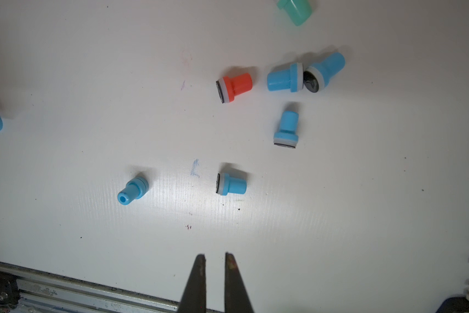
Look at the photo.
- What's the left-right and up-down distance between where the gripper is pointing and the red plastic stamp @ (x=234, y=86)?
- Right by 1.9 cm and up by 6.7 cm.
- Does the upright blue stamp @ (x=133, y=190) lie on the left-hand or right-hand side of the gripper?
- Left.
- how far is the upright blue stamp @ (x=133, y=190) in front of gripper along the direction its pointing
- 13.5 cm.
- Project the fingertip-to-red plastic stamp @ (x=234, y=86) vector onto the approach axis: how long is it?
- 14.9 cm.
